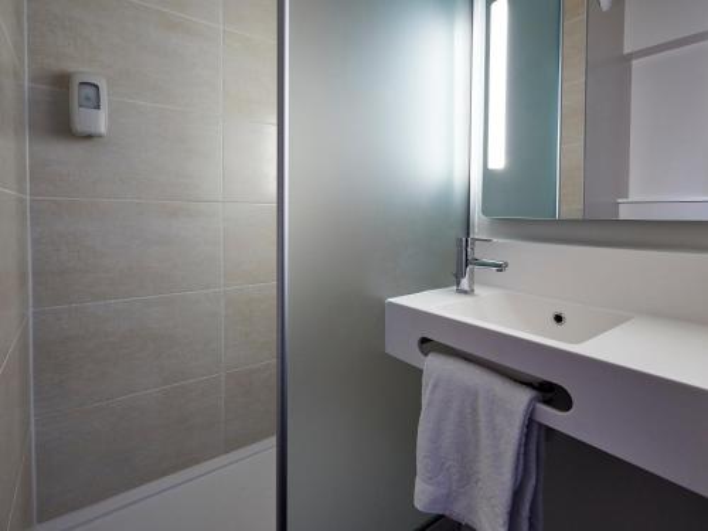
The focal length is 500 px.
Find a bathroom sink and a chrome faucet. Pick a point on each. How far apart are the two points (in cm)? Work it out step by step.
Bathroom sink: pixel (537, 316), depth ≈ 121.7 cm
Chrome faucet: pixel (472, 265), depth ≈ 126.1 cm
Offset in the image plane ≈ 19.4 cm
Depth offset = 126.1 - 121.7 = 4.4 cm
Distance = √(offset in the image plane² + depth offset²) = √(19.4² + 4.4²) = 19.9 cm
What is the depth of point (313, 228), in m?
1.082
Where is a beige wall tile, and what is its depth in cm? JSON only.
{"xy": [122, 249], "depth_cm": 141.4}
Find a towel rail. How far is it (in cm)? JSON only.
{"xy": [523, 378], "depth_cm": 97.1}
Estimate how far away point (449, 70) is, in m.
1.305
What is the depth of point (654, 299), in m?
1.061
